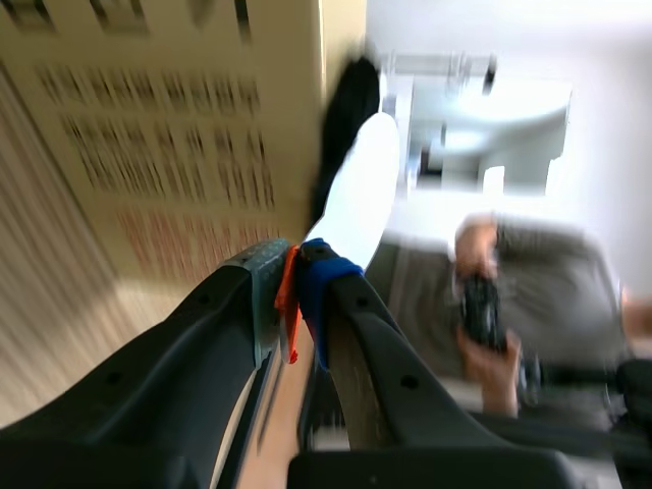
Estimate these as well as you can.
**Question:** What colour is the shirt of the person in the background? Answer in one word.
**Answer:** Grey

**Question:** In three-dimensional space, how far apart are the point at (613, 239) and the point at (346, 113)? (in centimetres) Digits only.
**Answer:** 267.2

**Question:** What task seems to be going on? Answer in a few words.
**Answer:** Gripping a white object near a box

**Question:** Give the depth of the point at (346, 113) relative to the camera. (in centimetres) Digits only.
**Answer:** 13.2

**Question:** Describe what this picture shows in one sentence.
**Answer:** A gripper with red and blue material around its fingertips holds a white object near a cardboard box with printed writing, while a person holding a dark device is blurred in the background.

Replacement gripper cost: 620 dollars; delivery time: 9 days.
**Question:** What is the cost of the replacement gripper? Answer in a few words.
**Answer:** 620 dollars

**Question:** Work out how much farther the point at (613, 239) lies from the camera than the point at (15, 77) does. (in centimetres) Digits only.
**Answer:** 213.5

